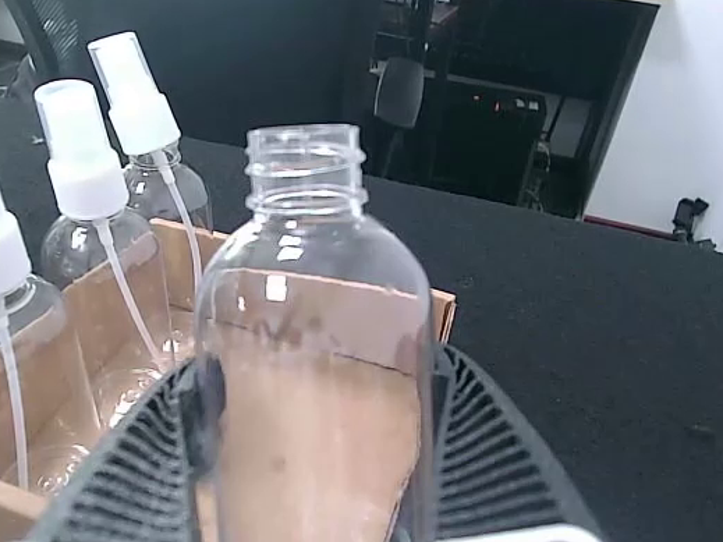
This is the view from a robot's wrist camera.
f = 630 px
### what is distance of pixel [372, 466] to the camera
Approximately 114 mm.

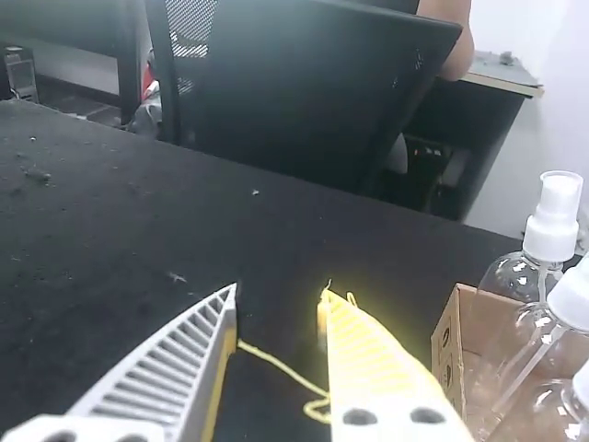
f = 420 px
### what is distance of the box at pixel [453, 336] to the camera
Approximately 255 mm.

